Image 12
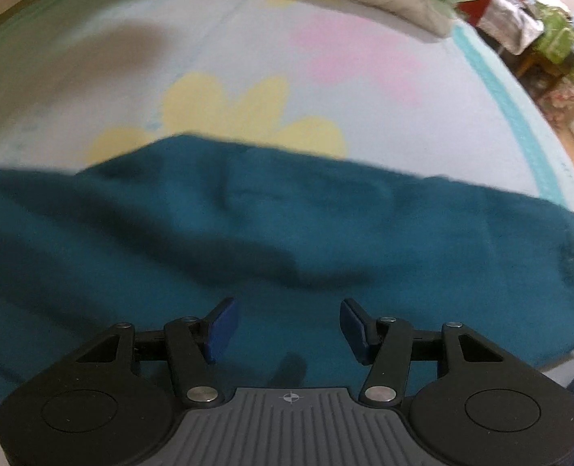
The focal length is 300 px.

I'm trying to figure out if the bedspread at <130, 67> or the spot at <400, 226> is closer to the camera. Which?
The spot at <400, 226> is in front.
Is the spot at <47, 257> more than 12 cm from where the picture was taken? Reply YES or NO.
YES
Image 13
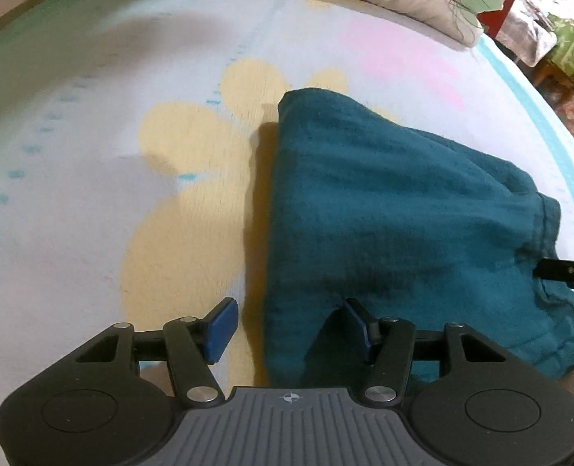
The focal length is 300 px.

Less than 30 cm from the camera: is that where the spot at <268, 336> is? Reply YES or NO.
YES
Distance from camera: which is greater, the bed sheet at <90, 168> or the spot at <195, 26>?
The farther one is the spot at <195, 26>.
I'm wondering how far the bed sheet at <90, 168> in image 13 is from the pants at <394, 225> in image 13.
About 22.3 cm apart.
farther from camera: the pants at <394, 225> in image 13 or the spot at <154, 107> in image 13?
My answer is the spot at <154, 107> in image 13.
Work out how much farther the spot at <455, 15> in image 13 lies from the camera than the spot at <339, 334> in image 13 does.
The gap is 37.4 cm.
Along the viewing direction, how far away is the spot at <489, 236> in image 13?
It's about 17.6 cm away.
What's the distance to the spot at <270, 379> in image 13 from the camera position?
Maybe 13.6 cm.
